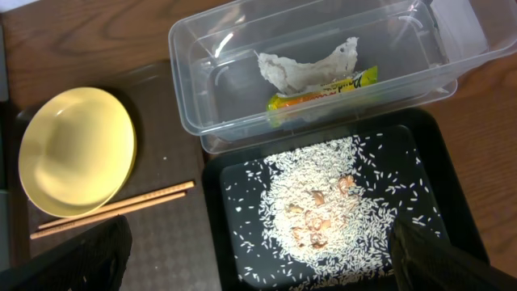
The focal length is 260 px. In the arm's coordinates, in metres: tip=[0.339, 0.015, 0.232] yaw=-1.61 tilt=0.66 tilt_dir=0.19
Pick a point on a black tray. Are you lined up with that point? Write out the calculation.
Black tray: pixel (414, 141)
Going straight down, the gripper lands at: (289, 212)
Error right in the picture ≈ 0.154 m
Error up in the picture ≈ 0.086 m
Picture right, in the arm's axes = (cos(yaw), sin(yaw)) = (cos(-1.61), sin(-1.61)) = (-0.039, -0.999)
Picture up, in the arm's axes = (-sin(yaw), cos(yaw)) = (0.999, -0.039)
Move = error right * picture right + error up * picture up = 0.154 * (-0.039, -0.999) + 0.086 * (0.999, -0.039) = (0.080, -0.157) m
New position = tip + move = (0.339, 0.015) + (0.080, -0.157) = (0.419, -0.142) m
Distance to move = sqrt(0.080^2 + (-0.157)^2) = 0.176 m
Lined up (within 0.02 m)? 0.176 >= 0.02, so no
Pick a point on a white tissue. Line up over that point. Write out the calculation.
White tissue: pixel (289, 75)
Going straight down, the gripper lands at: (289, 212)
Error right in the picture ≈ 0.004 m
Error up in the picture ≈ 0.169 m
Picture right, in the arm's axes = (cos(yaw), sin(yaw)) = (cos(-1.61), sin(-1.61)) = (-0.039, -0.999)
Picture up, in the arm's axes = (-sin(yaw), cos(yaw)) = (0.999, -0.039)
Move = error right * picture right + error up * picture up = 0.004 * (-0.039, -0.999) + 0.169 * (0.999, -0.039) = (0.169, -0.011) m
New position = tip + move = (0.339, 0.015) + (0.169, -0.011) = (0.508, 0.004) m
Distance to move = sqrt(0.169^2 + (-0.011)^2) = 0.169 m
Lined up to begin with (within 0.02 m)? 0.169 >= 0.02, so no
